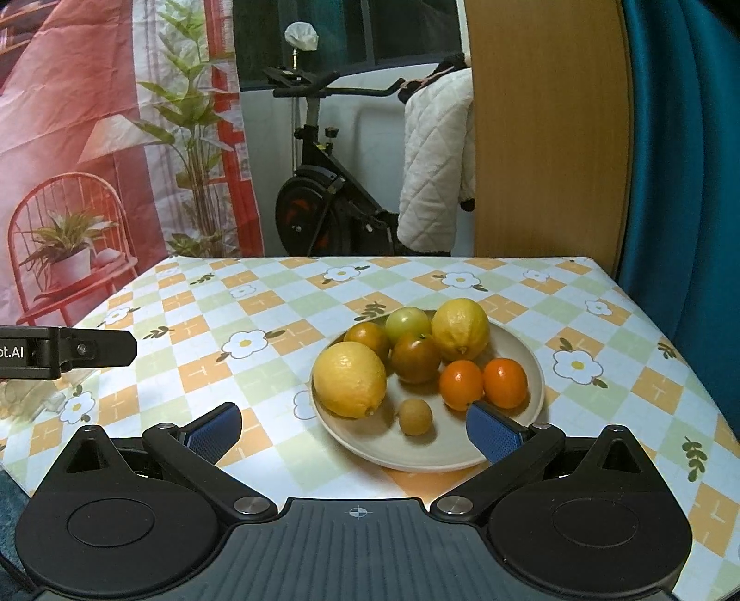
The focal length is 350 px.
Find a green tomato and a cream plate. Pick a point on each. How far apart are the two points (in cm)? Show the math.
Green tomato: pixel (407, 324), depth ≈ 31.6 cm
Cream plate: pixel (451, 441), depth ≈ 24.2 cm
Offset in the image plane ≈ 9.0 cm
Depth offset = 31.6 − 24.2 = 7.4 cm
Straight-line distance = √(offset in the image plane² + depth offset²) = √(9.0² + 7.4²) = 11.7 cm
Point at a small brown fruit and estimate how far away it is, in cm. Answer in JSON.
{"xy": [416, 417], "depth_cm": 24.3}
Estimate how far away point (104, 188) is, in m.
0.779
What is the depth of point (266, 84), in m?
1.338
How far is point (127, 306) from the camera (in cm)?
51.6
